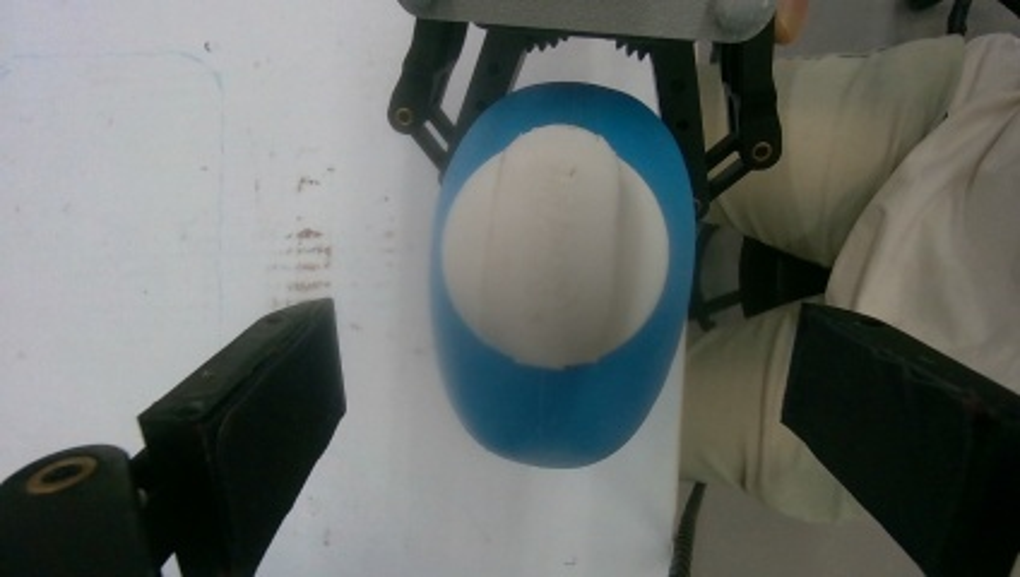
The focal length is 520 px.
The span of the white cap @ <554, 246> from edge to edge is 3.5 centimetres.
